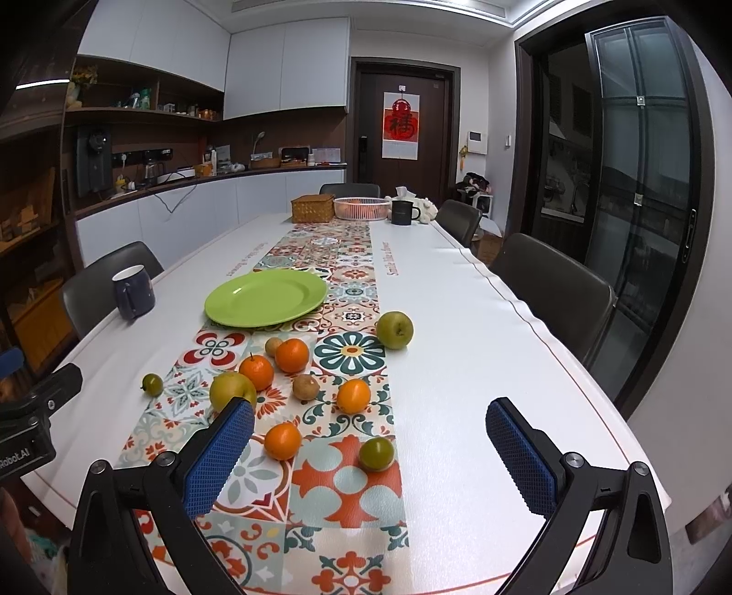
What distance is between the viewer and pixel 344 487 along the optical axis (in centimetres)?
20.1

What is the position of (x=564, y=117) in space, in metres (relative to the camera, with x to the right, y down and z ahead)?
(1.718, -1.748, 1.578)

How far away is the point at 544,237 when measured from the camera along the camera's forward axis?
6.140 feet

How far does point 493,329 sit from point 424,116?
99.62 inches

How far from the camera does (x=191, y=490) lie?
56 millimetres

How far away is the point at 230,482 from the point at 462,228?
3.266 feet

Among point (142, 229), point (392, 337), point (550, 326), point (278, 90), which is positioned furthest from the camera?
point (278, 90)

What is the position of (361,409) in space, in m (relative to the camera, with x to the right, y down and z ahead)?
(-0.008, 0.092, 0.265)

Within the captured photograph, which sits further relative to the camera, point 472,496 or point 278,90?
point 278,90

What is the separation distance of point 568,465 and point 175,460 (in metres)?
0.117

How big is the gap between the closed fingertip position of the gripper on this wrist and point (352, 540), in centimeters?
13.3

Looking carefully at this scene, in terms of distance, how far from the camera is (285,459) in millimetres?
210

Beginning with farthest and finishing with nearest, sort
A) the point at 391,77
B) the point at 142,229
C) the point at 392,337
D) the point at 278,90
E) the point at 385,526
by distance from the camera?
the point at 391,77 → the point at 278,90 → the point at 142,229 → the point at 392,337 → the point at 385,526

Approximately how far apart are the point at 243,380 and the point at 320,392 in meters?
0.086

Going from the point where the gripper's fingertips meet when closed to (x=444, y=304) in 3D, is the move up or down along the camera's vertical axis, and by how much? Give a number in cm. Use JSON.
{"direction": "up", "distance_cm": 5.7}

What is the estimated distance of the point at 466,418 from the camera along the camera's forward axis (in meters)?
0.269

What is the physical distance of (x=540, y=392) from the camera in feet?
0.978

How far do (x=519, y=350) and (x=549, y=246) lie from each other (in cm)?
30.8

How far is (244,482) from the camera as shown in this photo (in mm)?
193

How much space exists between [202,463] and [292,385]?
0.221m

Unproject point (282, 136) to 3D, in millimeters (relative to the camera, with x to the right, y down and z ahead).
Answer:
(-752, -1541, 1997)

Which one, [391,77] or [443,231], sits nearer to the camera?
[443,231]

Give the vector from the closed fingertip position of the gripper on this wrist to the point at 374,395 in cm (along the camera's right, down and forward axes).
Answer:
(0.4, 5.1, 16.9)

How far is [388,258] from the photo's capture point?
700 mm

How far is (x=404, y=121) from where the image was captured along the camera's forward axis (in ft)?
6.997

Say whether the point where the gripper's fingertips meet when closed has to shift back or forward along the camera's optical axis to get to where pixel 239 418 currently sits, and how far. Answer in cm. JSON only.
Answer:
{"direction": "back", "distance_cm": 3.4}

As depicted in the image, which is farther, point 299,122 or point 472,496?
point 299,122
